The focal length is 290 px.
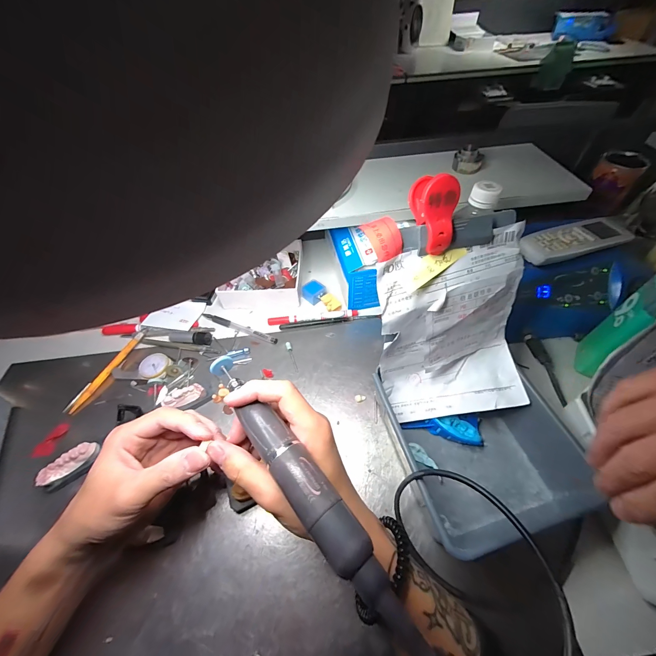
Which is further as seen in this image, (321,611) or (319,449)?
(321,611)

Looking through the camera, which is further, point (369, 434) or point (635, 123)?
point (635, 123)

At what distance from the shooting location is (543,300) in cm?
38.0

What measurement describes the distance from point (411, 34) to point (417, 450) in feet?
6.469

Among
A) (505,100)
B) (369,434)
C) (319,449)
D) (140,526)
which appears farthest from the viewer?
(505,100)

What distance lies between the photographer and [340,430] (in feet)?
1.127

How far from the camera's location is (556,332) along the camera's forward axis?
1.300 ft

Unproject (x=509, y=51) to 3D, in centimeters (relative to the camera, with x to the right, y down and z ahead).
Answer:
(89.7, -136.4, 144.2)

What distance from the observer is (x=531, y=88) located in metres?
1.290

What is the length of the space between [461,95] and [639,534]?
5.373ft

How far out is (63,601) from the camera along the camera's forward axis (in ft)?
0.675

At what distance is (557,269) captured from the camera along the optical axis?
1.246 feet

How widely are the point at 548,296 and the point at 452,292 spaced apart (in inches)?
7.97

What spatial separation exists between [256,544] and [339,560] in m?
0.170

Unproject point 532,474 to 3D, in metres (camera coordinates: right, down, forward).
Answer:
(0.217, 0.156, 0.310)

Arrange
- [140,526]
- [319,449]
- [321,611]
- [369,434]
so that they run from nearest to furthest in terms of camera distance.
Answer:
[319,449] → [140,526] → [321,611] → [369,434]

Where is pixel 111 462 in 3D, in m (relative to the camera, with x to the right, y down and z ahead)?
(-0.160, 0.099, 0.215)

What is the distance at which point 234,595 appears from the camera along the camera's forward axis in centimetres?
26.0

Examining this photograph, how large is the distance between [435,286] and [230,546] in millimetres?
312

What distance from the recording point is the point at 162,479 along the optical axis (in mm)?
202

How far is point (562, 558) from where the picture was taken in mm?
265

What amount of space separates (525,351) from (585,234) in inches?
6.76

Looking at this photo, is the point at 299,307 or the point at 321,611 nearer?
the point at 321,611
